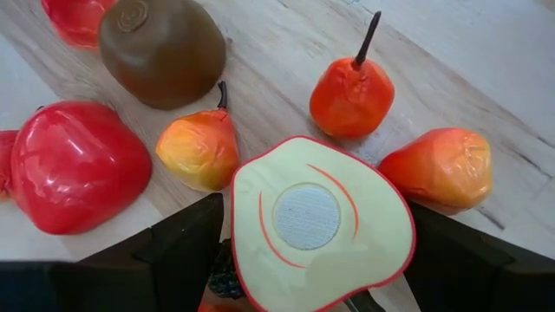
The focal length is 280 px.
**How far sideways, vertically and forward or back is the large glossy red fruit near (x=81, y=165) from the tool tip? Measure in cm.**
Left 9.0 cm, up 1.3 cm and forward 0.8 cm

**Sideways, where's the halved apple near (x=323, y=224) compared to the fingertips? Measure in cm.**
Right 0.3 cm

